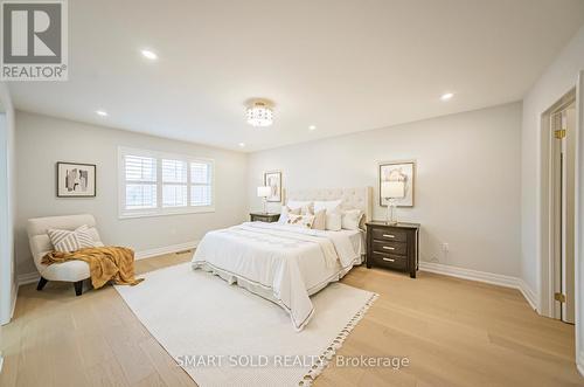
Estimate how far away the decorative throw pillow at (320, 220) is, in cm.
384.4
